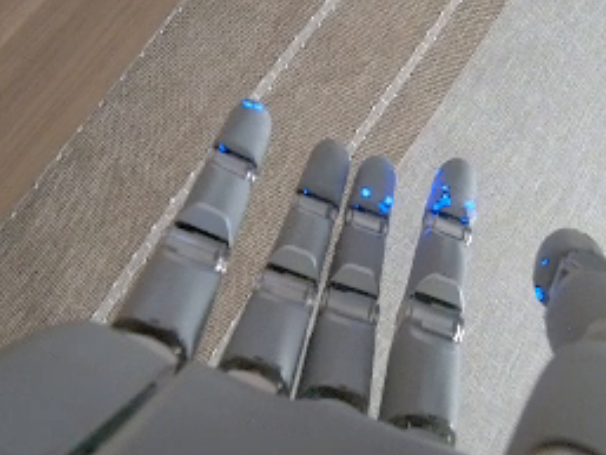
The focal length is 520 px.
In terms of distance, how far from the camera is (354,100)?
0.597 m

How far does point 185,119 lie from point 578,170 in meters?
0.486

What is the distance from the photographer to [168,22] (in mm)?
561

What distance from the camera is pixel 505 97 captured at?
2.107 feet

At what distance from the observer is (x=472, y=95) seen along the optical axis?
0.632m

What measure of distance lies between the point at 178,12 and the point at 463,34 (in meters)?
0.328

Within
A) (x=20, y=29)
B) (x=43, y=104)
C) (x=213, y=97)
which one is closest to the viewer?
(x=20, y=29)

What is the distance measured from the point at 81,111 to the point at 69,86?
5.5 cm

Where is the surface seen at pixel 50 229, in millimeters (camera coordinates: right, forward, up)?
(-221, 510, -5)

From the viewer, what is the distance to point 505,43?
0.654m

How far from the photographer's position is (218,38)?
57.2 centimetres

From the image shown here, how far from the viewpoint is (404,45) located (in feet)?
2.039

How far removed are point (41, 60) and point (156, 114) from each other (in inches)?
6.16

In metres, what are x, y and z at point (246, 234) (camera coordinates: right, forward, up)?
(-0.054, 0.549, -0.008)

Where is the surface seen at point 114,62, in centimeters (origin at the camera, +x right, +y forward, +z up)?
(-16.1, 50.6, 13.2)

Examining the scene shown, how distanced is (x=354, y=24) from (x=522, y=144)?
24.5 centimetres

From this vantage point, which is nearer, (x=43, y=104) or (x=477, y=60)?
(x=43, y=104)

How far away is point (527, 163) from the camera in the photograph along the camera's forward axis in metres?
0.636

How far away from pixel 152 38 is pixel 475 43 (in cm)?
37.0

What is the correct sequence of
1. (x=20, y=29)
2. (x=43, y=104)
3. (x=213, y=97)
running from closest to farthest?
(x=20, y=29) → (x=43, y=104) → (x=213, y=97)

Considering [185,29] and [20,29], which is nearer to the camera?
[20,29]

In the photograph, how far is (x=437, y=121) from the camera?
616 millimetres
